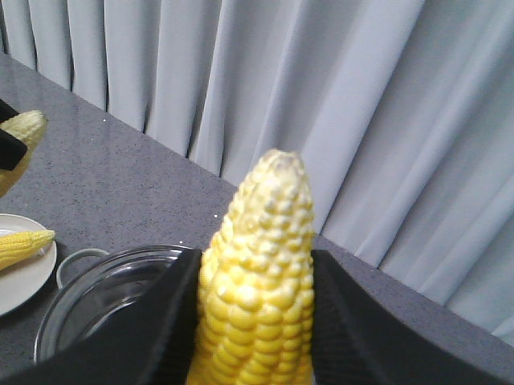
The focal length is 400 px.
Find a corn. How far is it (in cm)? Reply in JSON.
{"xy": [255, 293], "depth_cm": 9.8}
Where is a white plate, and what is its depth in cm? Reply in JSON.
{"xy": [22, 278], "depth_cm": 57.0}
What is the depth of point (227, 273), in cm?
10.2
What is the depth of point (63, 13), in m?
0.85
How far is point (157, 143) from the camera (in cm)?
89.1
